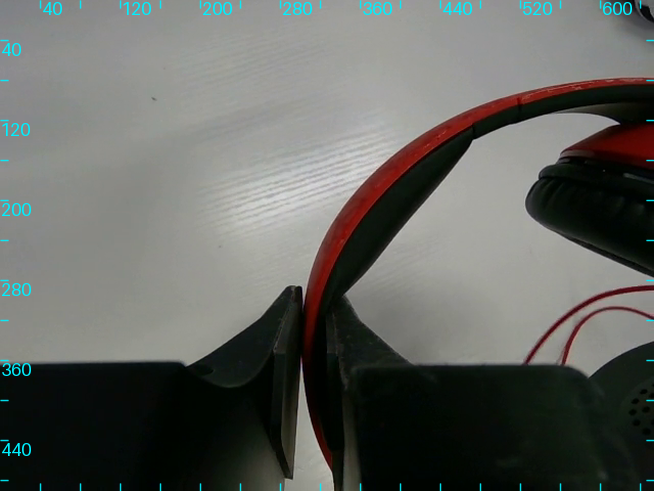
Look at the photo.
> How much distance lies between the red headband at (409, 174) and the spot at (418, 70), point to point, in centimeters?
approx. 25 centimetres
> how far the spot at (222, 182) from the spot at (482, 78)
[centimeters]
approx. 24 centimetres
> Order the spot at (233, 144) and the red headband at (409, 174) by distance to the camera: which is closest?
the red headband at (409, 174)
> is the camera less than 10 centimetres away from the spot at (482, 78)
no
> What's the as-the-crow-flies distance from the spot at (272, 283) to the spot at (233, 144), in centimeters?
approx. 10 centimetres
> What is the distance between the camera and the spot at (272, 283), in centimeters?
approx. 28 centimetres
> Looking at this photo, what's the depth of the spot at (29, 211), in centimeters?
approx. 25 centimetres
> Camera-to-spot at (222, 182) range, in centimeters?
approx. 28 centimetres
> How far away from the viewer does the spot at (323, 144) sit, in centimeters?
approx. 30 centimetres
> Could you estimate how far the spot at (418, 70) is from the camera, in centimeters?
approx. 33 centimetres
